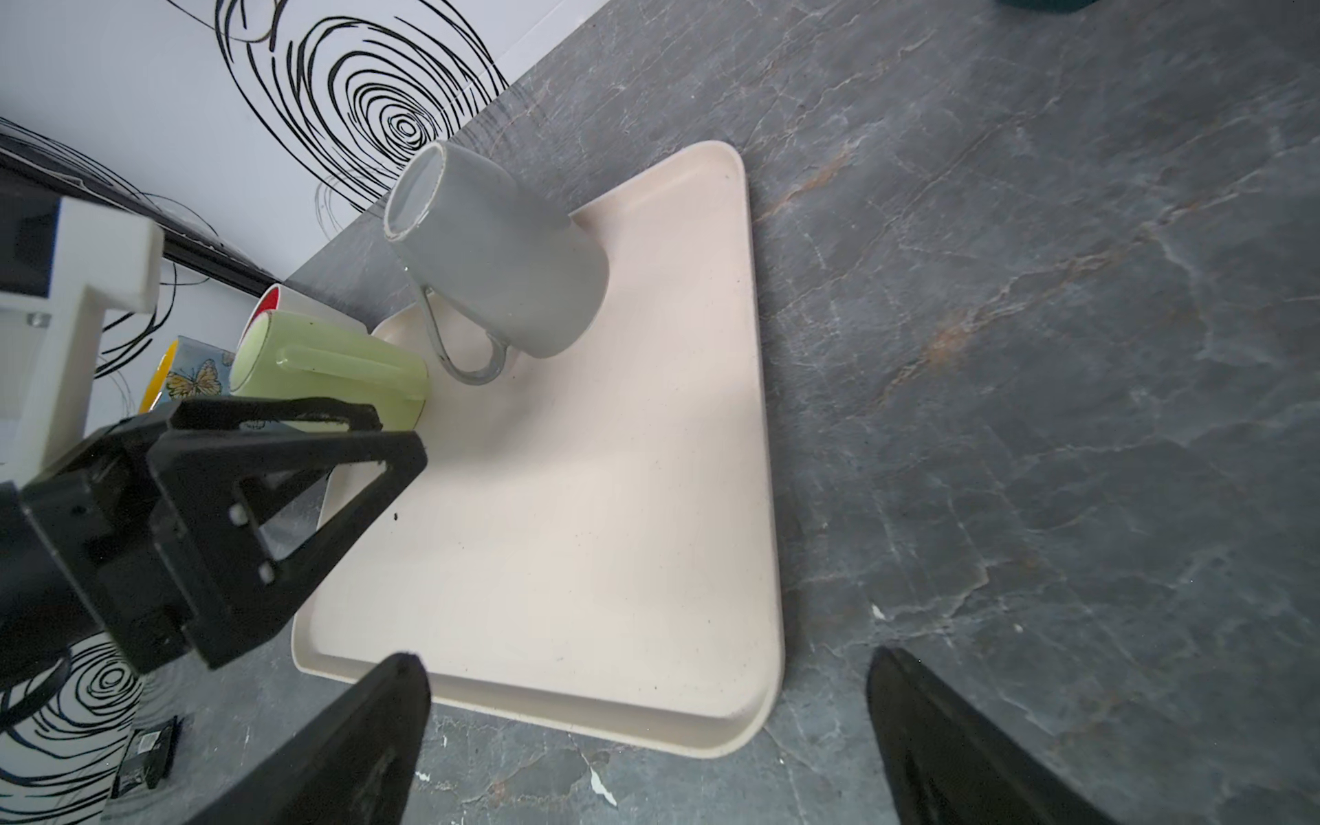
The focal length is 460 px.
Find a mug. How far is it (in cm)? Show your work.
Position in the image: (488, 247)
Edge pixels: (411, 284), (568, 216)
Size in the image = √((568 - 411)² + (284 - 216)²) = 171 px
Actual size ≈ 9.1 cm
Distance = focal length · actual size / size in the image = 460 · 9.1 / 171 = 24.5 cm
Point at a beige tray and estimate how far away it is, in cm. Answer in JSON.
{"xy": [570, 571], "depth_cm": 23.3}
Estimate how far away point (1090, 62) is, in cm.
16.9
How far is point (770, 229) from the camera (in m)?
0.228
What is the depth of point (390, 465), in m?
0.188
